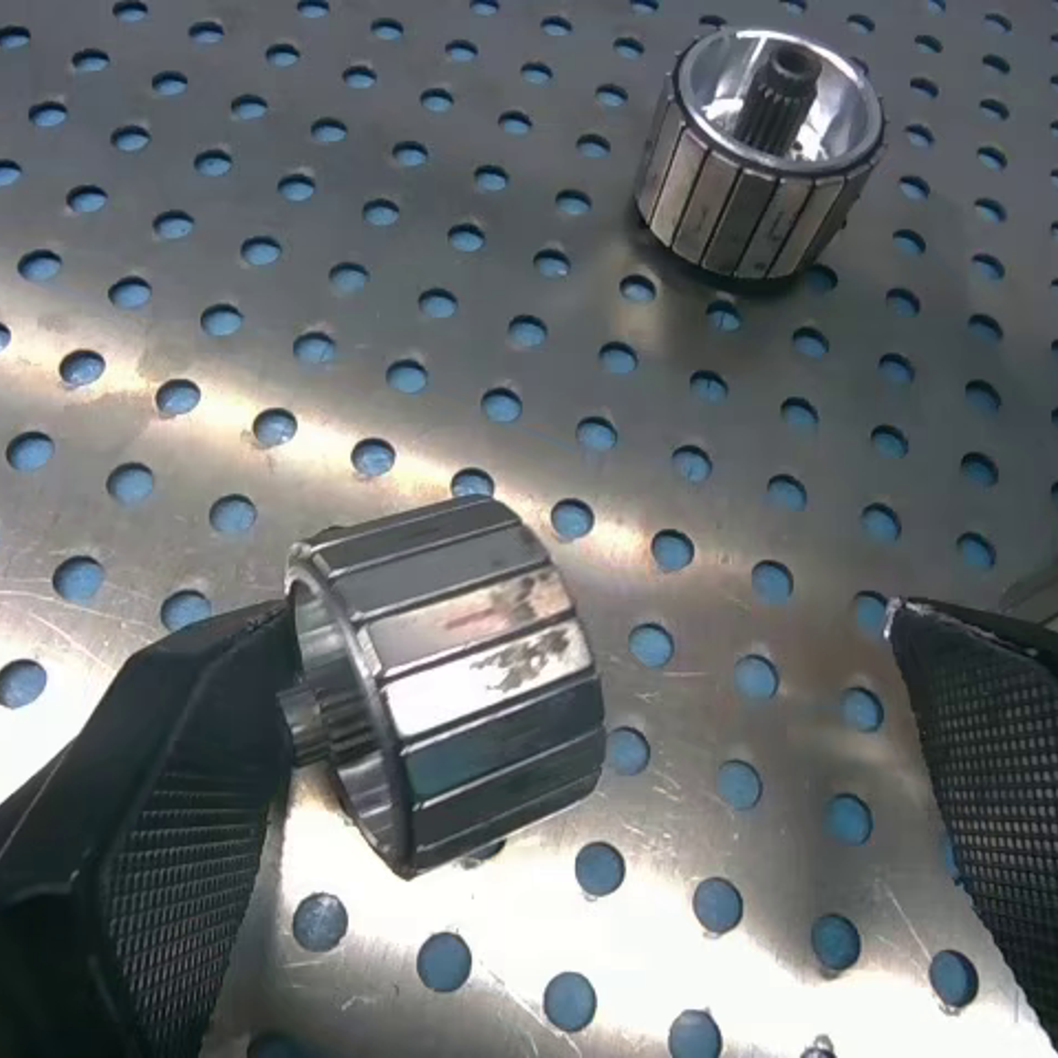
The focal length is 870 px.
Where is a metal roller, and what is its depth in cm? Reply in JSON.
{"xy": [765, 126], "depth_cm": 13.8}
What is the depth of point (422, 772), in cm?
8.4
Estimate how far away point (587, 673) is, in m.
0.092
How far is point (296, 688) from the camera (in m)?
0.093
